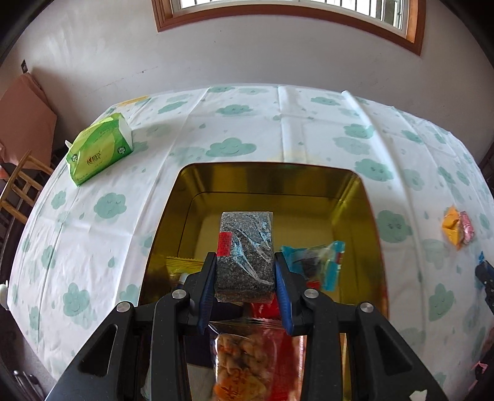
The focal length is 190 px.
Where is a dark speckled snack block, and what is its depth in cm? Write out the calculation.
Position in the image: (245, 258)
Endpoints: (216, 257), (273, 257)
Apparent span = 273 - 216 = 57 px
Real span ≈ 3.4 cm
Depth = focal length * real span / apparent span = 190 * 3.4 / 57 = 11.3 cm
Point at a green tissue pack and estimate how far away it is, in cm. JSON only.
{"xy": [100, 148], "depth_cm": 23.8}
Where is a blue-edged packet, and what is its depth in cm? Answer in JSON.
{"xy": [321, 264], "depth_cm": 13.9}
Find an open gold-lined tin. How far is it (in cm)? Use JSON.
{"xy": [269, 176], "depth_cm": 18.1}
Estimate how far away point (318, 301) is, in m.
0.069
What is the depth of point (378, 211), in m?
0.191
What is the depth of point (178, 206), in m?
0.171
